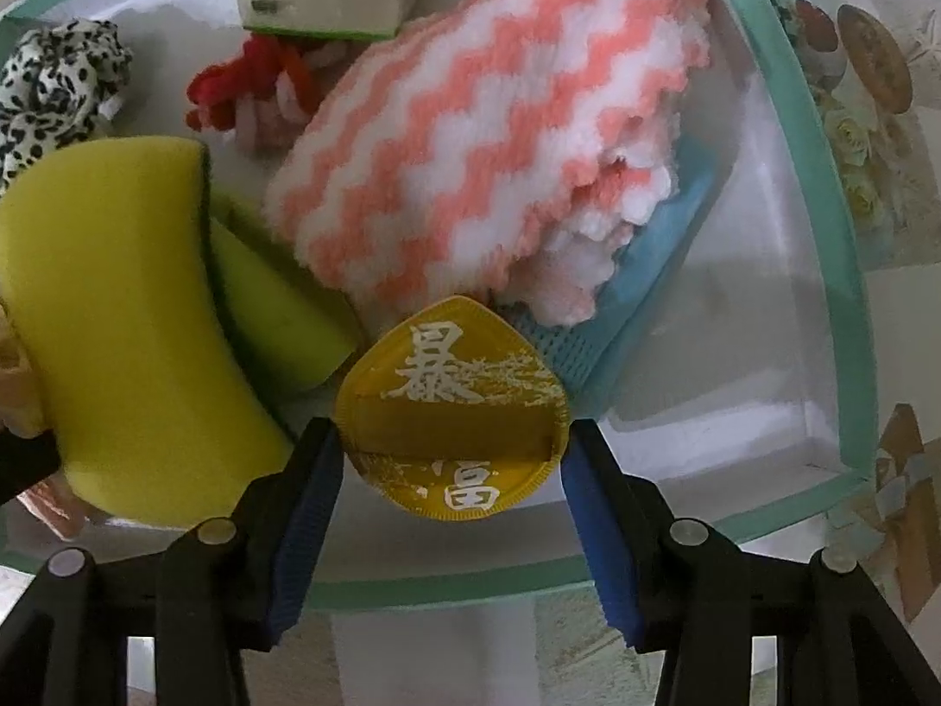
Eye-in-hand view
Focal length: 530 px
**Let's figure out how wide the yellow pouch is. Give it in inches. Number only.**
1.9

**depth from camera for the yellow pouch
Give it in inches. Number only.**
4.3

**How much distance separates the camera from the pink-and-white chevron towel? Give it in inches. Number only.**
4.0

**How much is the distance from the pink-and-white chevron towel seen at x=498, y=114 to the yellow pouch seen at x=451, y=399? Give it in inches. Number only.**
2.3

